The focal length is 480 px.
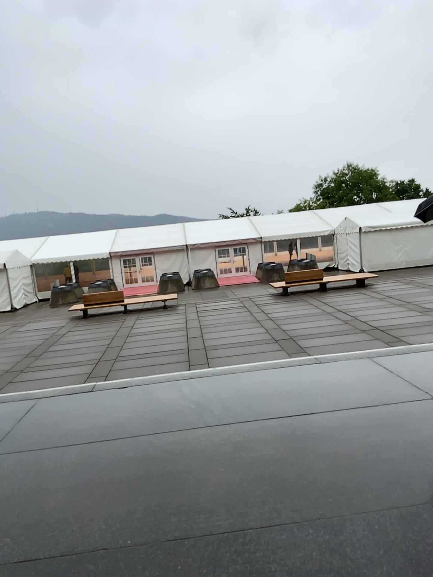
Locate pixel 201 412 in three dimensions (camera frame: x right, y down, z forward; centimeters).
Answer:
(-14, 105, 399)

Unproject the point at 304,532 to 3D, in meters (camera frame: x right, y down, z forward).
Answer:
(0.41, 1.17, 2.28)

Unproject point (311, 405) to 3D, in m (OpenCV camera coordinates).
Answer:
(0.76, 0.97, 3.90)

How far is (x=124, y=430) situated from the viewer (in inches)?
148

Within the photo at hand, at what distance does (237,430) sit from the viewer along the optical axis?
11.7 ft

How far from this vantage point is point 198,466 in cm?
306

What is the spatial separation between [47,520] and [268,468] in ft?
4.23

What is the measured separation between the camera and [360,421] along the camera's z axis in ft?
11.5

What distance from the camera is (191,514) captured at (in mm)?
2539

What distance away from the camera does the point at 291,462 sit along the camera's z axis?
9.84 ft

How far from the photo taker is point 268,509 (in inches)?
98.6

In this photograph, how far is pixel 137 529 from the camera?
2.45 meters

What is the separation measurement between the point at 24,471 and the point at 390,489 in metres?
2.32

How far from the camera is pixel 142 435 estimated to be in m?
3.65
